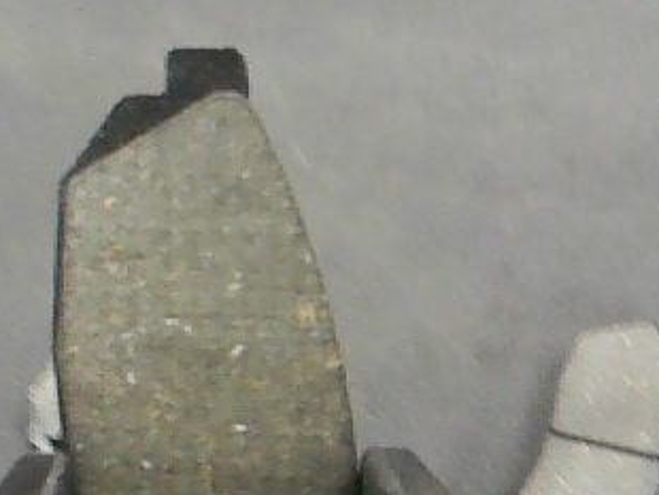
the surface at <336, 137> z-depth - 17.5 inches
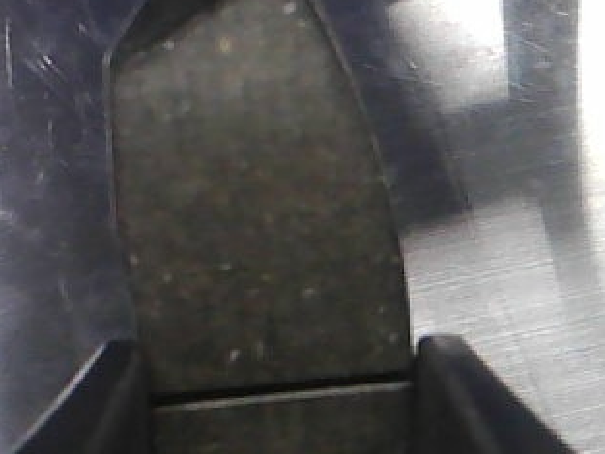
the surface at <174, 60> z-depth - 4.3 inches
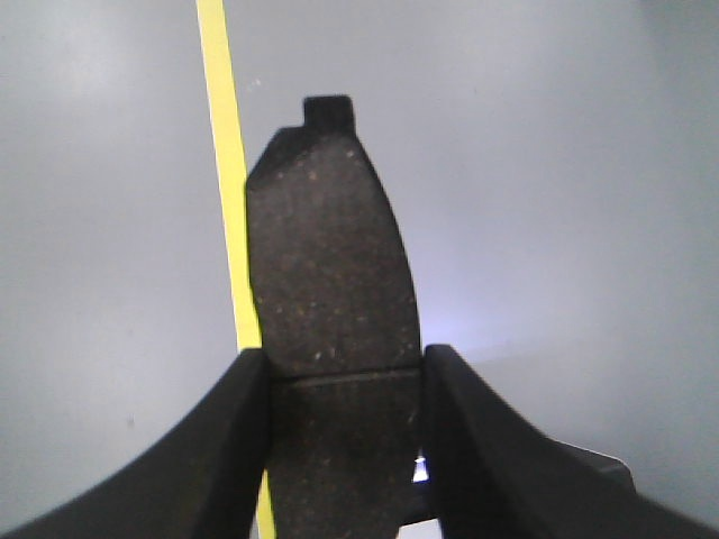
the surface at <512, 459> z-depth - 3.2 inches
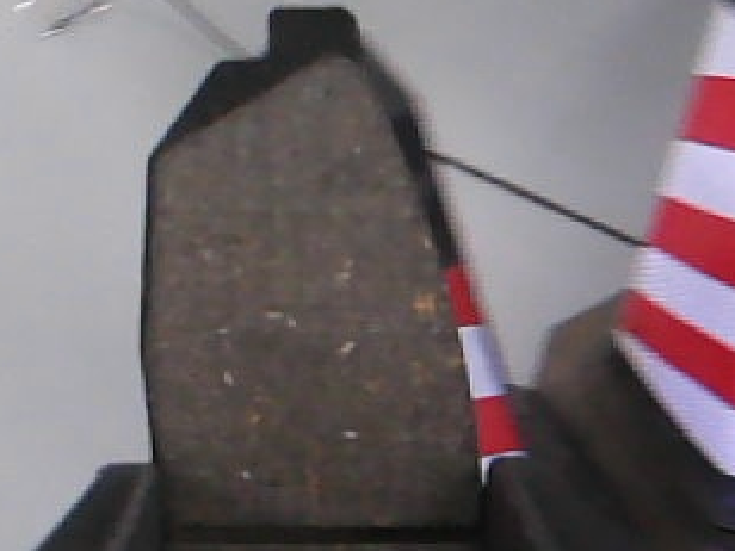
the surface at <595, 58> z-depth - 66.3 inches
